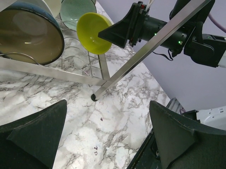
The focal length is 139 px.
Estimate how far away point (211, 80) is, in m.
0.625
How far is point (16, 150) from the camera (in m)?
0.073
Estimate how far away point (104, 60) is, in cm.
43.2
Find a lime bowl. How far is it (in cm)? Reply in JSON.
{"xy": [92, 32], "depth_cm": 39.7}
